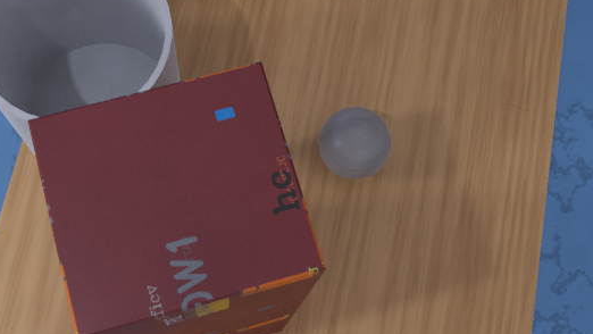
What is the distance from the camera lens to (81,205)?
0.244 metres

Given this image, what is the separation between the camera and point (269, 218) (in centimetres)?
24.8

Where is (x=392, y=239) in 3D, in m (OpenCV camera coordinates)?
(0.053, 0.040, 0.464)

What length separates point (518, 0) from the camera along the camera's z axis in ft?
1.678

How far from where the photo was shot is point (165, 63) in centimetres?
36.6

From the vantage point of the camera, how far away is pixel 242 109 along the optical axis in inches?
10.10

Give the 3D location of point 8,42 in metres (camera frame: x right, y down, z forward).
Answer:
(-0.143, -0.062, 0.409)

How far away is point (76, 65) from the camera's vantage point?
0.473m

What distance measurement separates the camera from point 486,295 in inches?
18.09

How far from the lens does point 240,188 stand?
0.250m

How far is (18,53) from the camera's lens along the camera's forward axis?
42.7 cm

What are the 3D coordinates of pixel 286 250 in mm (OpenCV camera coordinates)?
(-3, 25, 246)
